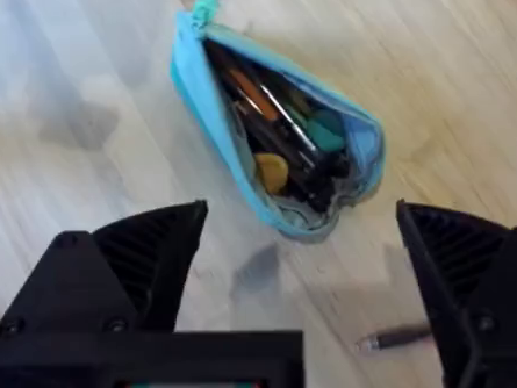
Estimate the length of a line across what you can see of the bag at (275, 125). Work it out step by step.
Real size ≈ 21.7 cm
Edges: (176, 24), (352, 204)
Size in the image = √((352 - 176)² + (204 - 24)²) = 252 px
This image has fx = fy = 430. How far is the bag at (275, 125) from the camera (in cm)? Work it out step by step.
Depth = focal length · real size / size in the image = 430 · 21.7 / 252 = 37.0 cm
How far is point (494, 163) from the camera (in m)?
0.404
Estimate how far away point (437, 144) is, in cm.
40.9
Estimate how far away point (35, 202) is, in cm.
40.8
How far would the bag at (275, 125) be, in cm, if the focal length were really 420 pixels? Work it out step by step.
Depth = focal length · real size / size in the image = 420 · 21.7 / 252 = 36.2 cm
